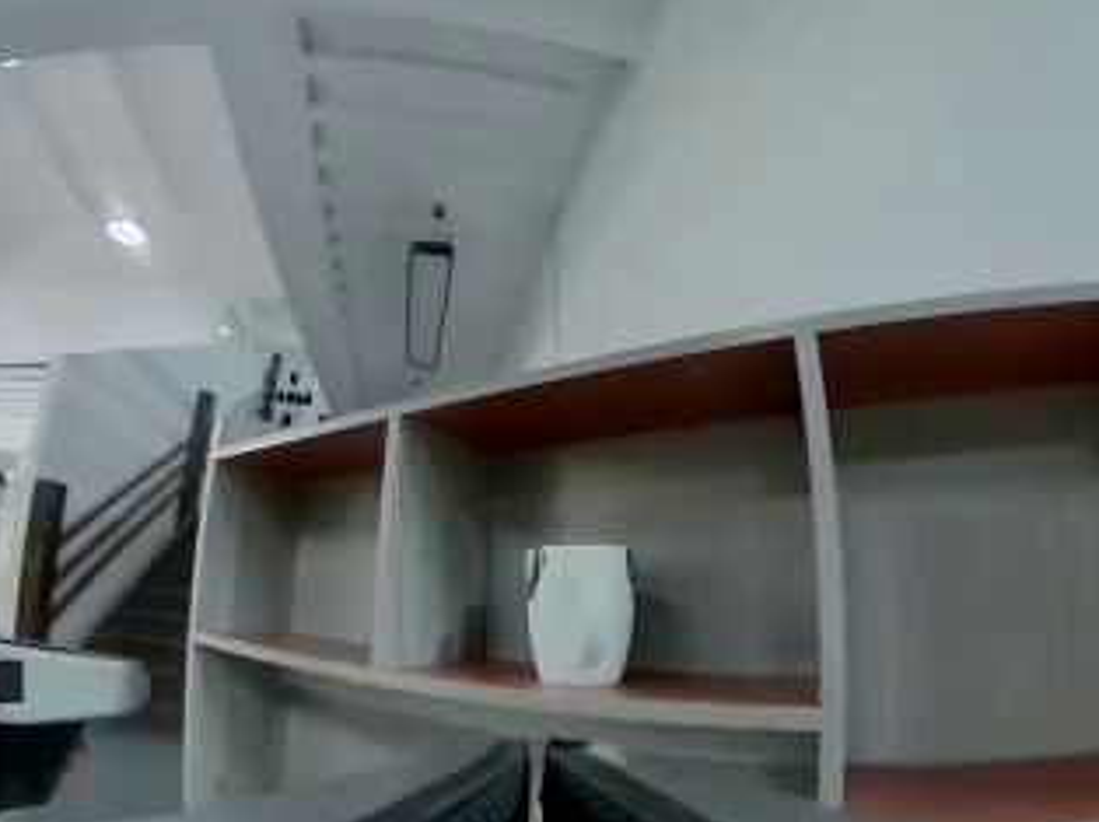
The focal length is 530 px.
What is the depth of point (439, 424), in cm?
44.4
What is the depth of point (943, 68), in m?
0.45
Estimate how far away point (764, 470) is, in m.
0.40
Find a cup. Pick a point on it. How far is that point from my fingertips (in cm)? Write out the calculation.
Where the fingertips would meet: pixel (512, 721), depth ≈ 10.7 cm
Cup: pixel (575, 610), depth ≈ 34.2 cm
Ahead = object depth − fingertip depth = 34.2 − 10.7 = 23.5 cm
Right of the fingertips ≈ 2.7 cm
Down from the fingertips ≈ 3.7 cm
Straight-line distance = √(ahead² + right² + down²) = √(23.5² + 2.7² + 3.7²) = 23.9 cm
